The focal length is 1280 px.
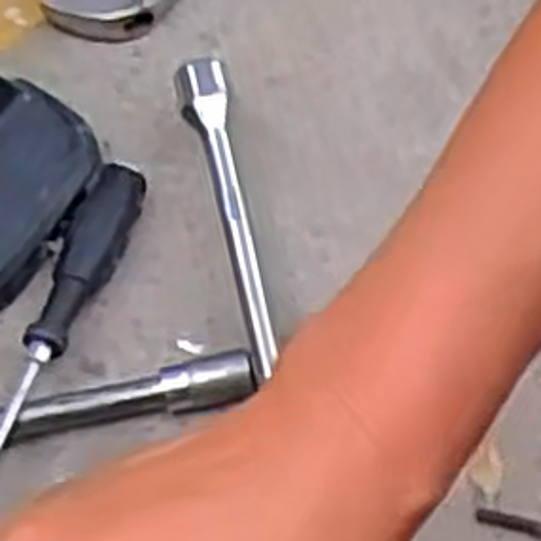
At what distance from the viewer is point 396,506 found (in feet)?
0.973

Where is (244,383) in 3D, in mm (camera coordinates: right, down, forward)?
(-12, 54, 635)

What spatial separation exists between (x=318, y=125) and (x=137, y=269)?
135 millimetres

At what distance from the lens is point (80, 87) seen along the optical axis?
2.470 feet

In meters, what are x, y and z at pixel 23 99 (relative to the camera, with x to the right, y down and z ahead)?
(-0.134, -0.094, 0.702)

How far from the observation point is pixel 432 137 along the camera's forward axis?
72.6 cm

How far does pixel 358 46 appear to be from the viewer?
75.8cm

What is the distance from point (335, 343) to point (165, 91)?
455 mm

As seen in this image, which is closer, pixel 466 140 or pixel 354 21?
pixel 466 140

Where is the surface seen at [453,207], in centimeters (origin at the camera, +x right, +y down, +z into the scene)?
(4.7, -1.6, 32.7)

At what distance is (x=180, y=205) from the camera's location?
0.709 m

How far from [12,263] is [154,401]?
11.2 cm

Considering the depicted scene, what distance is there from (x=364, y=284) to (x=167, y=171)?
40.2 cm

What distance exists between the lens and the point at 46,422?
2.058 ft

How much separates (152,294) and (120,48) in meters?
0.165

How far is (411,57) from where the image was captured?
757mm

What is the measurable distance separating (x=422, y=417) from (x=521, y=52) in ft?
0.359

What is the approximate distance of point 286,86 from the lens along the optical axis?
2.427ft

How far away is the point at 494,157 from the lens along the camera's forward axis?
332 millimetres
